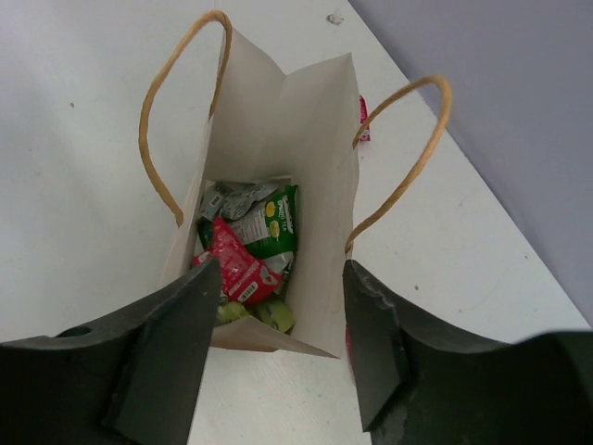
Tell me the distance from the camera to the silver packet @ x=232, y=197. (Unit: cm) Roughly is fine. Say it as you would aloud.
forty-four centimetres

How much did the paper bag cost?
Can't tell from the photo.

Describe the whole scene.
A white paper bag with two looped tan handles stands open on a pale surface, with red, green and greyish packets inside. Bits of red packaging are partly visible outside the bag on the right. Two dark gripper fingers reach in from the bottom of the view, and a grey area fills the upper right corner.

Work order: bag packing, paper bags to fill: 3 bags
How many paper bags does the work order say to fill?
The work order says to fill 3 bags.

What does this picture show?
It shows an open white paper bag with tan handles, holding several colourful packets, in front of a dark two-fingered gripper.

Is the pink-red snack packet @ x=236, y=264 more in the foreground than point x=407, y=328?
no

